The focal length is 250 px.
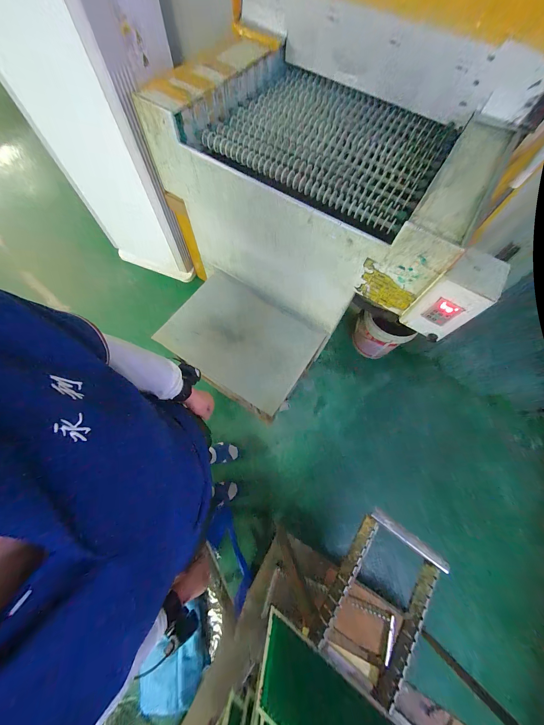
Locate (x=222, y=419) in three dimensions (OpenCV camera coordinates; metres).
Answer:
(-0.272, 0.313, 1.345)

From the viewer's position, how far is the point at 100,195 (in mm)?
1416

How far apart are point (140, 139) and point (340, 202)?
3.360 ft

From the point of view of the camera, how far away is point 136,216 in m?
1.448

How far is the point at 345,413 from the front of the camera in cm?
144.5

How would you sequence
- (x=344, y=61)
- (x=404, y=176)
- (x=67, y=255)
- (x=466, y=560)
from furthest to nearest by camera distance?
(x=67, y=255) > (x=466, y=560) > (x=344, y=61) > (x=404, y=176)

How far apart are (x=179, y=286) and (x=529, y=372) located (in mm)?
2029

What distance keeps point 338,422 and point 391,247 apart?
1.027 m

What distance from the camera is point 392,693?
0.433m

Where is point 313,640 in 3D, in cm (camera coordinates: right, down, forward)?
(7.6, 51.3, 45.5)

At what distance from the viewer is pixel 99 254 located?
1743 millimetres

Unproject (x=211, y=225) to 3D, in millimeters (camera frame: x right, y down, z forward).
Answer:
(-229, -523, 938)

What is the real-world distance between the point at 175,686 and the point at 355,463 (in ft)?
3.318

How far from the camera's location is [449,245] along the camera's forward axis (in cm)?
53.5

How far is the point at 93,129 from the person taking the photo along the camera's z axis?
1.121 metres

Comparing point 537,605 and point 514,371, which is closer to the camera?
point 537,605

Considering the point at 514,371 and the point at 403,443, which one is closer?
the point at 514,371

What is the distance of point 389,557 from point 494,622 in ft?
1.296

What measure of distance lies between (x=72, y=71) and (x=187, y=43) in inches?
20.51

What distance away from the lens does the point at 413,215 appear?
0.568 m

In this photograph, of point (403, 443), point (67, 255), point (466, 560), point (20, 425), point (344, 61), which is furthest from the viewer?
point (67, 255)

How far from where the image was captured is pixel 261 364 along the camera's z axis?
97.3 centimetres

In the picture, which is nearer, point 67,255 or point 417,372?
point 417,372
